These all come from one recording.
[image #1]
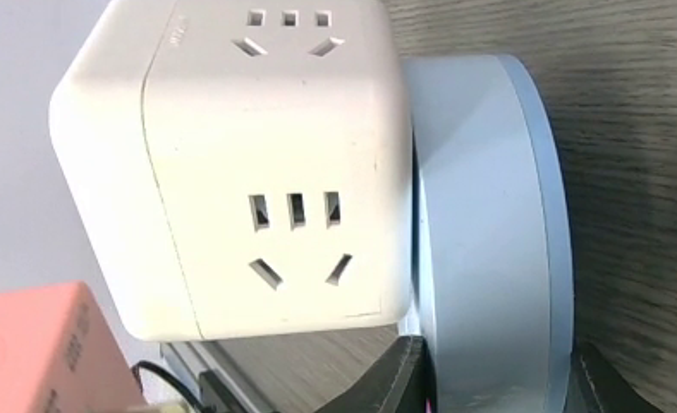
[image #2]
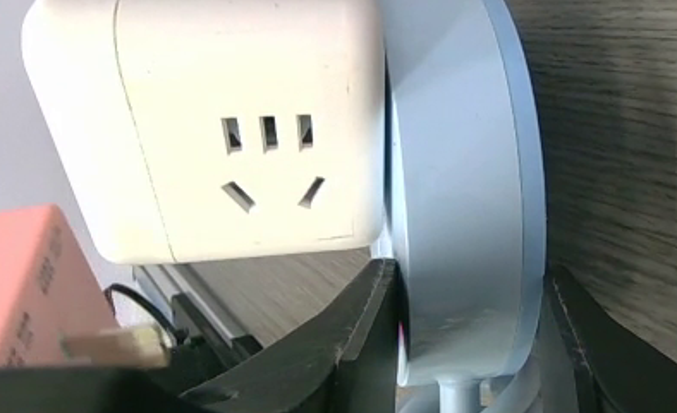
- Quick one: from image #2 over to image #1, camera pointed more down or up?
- up
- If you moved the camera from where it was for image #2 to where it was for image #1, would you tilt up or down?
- up
